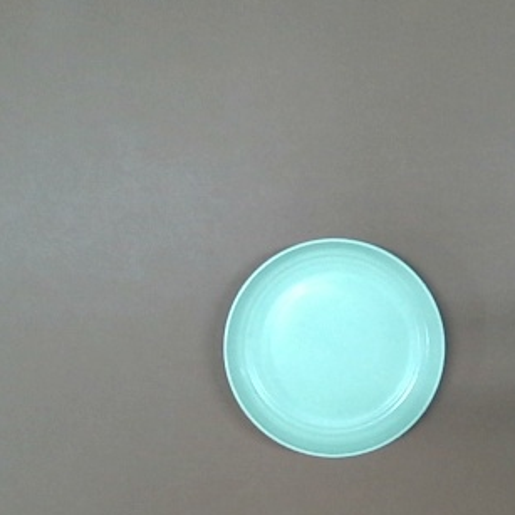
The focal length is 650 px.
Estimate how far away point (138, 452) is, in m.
0.627
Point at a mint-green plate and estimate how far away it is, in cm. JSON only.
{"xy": [336, 338], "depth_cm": 60.6}
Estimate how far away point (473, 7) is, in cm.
57.1
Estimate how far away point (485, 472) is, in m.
0.626
